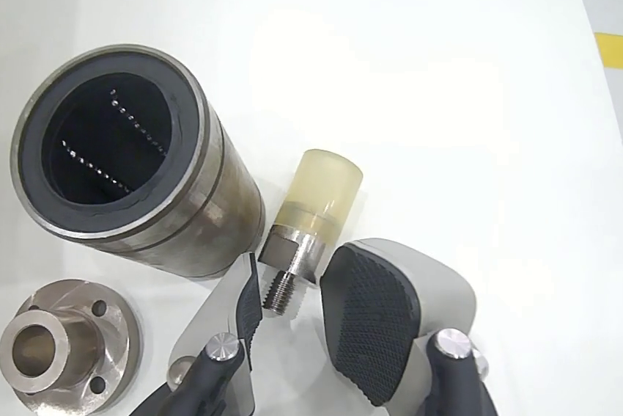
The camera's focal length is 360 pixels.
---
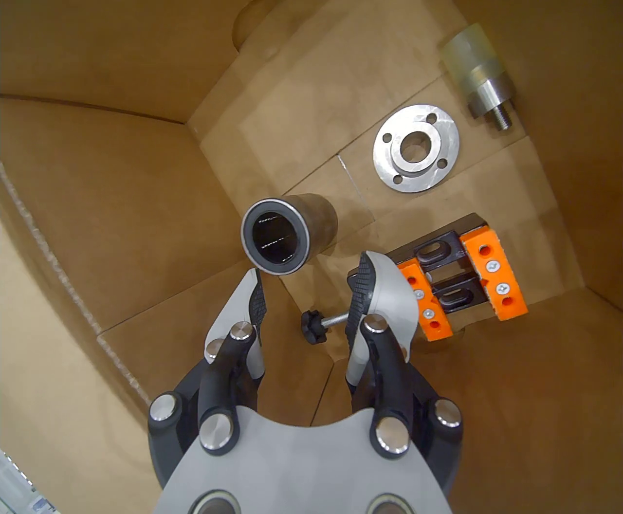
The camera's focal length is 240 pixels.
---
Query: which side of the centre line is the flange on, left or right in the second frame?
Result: right
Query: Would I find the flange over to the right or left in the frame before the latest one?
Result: left
